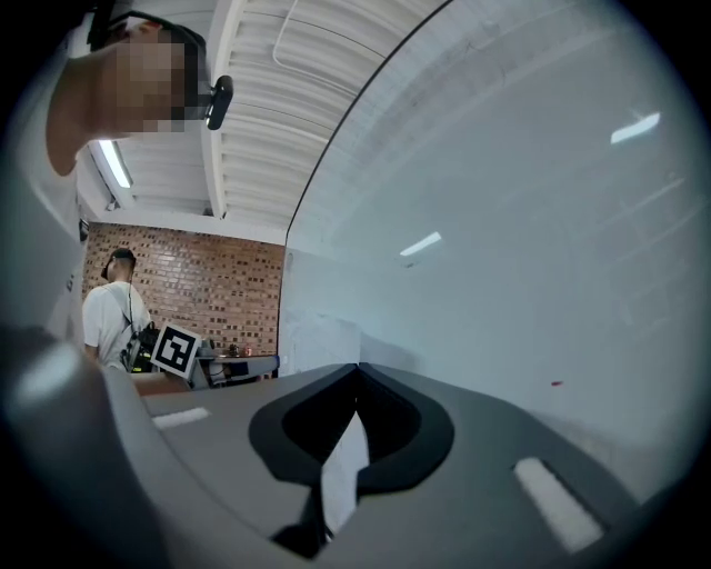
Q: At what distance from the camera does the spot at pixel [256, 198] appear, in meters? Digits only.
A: 1.751
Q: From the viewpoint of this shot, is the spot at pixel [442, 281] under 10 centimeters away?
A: Yes.
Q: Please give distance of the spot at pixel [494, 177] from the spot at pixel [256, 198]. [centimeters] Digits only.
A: 234.9
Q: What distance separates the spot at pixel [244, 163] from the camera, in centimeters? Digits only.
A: 130.5
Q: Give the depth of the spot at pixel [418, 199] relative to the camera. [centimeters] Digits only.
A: 10.6
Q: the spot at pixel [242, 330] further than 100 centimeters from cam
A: Yes.
